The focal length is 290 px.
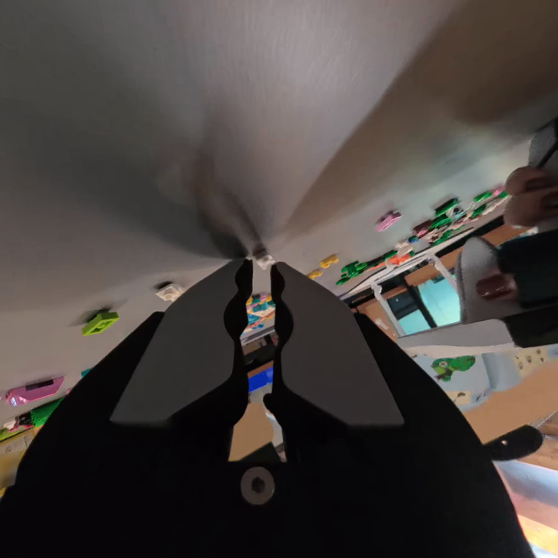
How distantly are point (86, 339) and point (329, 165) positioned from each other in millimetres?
143

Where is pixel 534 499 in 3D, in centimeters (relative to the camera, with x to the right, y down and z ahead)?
(234.6, 205.3, 279.4)

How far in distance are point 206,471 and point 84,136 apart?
6.3cm

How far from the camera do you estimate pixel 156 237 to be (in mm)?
88

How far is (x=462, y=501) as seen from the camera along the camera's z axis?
0.170ft

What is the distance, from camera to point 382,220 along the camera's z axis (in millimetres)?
200

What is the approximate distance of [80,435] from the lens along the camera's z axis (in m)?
0.056

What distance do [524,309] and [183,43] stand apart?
0.561ft

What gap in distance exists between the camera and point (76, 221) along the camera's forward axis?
6.6 cm

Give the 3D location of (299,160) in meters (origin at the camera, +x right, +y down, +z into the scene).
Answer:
(0.006, -0.035, 0.088)

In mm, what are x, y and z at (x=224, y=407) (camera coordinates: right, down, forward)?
(-13, 31, 67)

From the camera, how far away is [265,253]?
0.144 metres

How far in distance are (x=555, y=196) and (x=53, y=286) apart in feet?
0.740

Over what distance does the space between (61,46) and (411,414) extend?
89 mm

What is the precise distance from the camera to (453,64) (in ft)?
0.268

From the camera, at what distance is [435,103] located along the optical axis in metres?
0.095

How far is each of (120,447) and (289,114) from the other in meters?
0.081

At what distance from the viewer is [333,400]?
0.068 m
